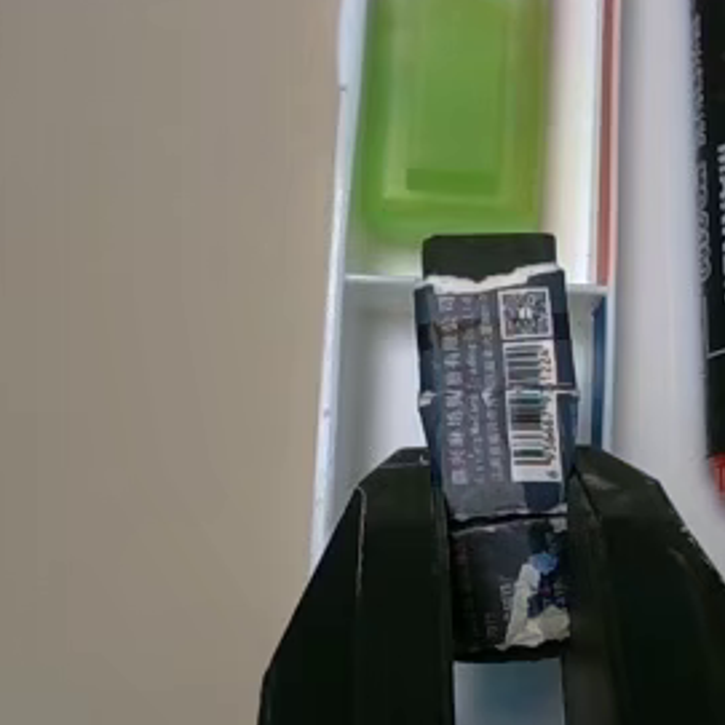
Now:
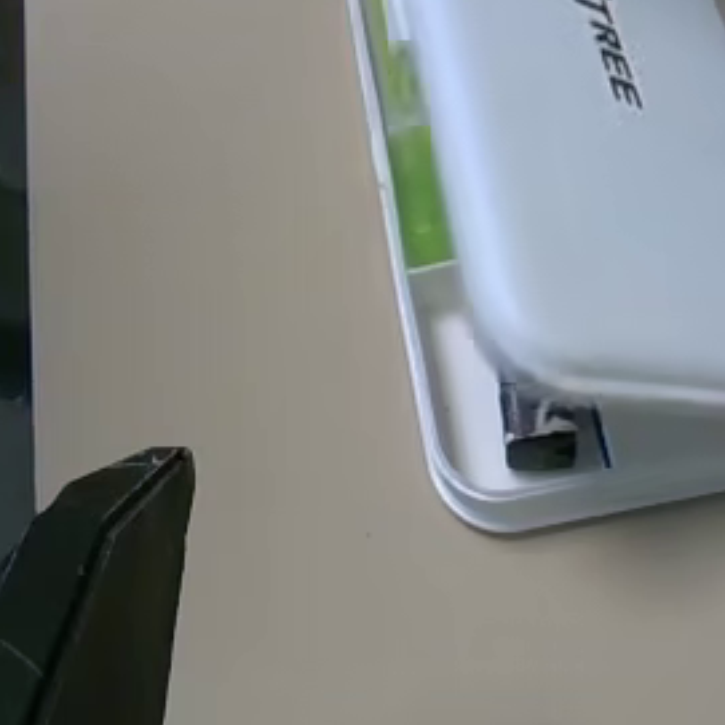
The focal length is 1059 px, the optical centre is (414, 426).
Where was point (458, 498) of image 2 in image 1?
hidden
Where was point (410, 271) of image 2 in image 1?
[361, 272]
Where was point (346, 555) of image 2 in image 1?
out of view
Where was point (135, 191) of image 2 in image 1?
out of view
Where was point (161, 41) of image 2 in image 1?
out of view
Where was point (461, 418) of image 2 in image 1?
hidden
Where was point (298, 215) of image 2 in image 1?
[202, 102]
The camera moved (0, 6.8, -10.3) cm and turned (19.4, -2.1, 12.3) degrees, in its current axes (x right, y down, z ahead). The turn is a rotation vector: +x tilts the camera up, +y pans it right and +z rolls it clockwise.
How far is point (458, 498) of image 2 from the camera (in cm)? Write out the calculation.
Same point in image 1: hidden, so can't triangulate
Estimated depth: about 22.4 cm
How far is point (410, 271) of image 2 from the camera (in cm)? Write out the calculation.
Same point in image 1: (361, 272)
Lens distortion: small
Without the rotation = (361, 272) rotated by (-19.4, 2.1, -12.3) degrees = (407, 642)
Shift in y = 642 - 271 = 371 px
Pixels from centre = 642 - 426 = 216 px
Depth = (focal length * move down - pixels from centre * move ahead) / shift = (1059 * 6.8 - 216 * (-10.3)) / 371 = (7201.2 - (-2224.8)) / 371 = 9426 / 371 = 25.4 cm
